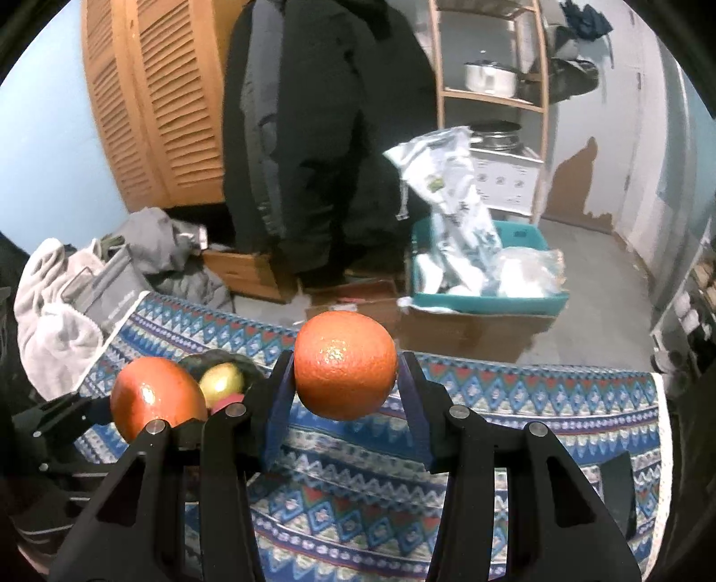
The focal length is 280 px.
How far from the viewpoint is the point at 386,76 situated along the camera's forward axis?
1.445 feet

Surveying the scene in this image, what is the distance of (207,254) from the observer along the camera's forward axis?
37.05 inches

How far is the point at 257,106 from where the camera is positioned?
454mm

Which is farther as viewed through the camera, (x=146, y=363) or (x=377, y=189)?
(x=377, y=189)

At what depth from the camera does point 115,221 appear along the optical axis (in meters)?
0.880

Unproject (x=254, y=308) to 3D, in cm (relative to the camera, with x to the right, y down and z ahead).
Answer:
(-34.7, 7.3, 101.1)

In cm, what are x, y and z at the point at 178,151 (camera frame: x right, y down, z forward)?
(-51.4, -42.4, 65.4)

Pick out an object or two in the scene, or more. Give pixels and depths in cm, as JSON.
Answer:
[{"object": "yellow-green fruit", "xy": [222, 383], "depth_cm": 33.3}]

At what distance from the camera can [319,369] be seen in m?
0.096

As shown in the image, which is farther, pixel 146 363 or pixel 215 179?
pixel 215 179

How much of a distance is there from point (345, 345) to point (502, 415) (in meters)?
0.321

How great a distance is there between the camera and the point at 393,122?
48.2cm

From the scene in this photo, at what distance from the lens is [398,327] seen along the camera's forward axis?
78.4 centimetres

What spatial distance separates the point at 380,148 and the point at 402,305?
0.319m

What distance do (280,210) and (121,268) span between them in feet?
1.387

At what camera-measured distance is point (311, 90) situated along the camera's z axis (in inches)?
16.48

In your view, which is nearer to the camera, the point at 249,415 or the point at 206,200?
the point at 249,415

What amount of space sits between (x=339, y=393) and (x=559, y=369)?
39.1 cm
